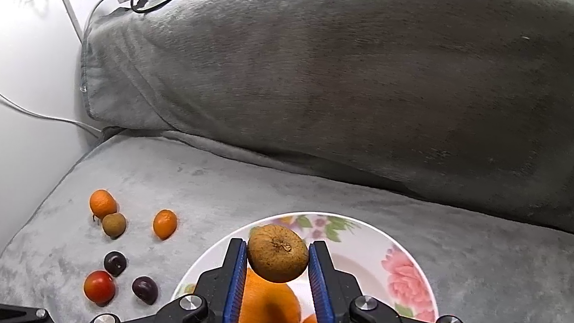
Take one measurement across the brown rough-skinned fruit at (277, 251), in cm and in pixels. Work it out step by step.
True span ≈ 2.6 cm
Edge pixels: (277, 224), (277, 283)
Span in pixels = 283 - 224 = 59 px
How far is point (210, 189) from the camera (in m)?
0.307
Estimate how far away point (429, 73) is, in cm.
16.0
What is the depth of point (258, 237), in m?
0.121
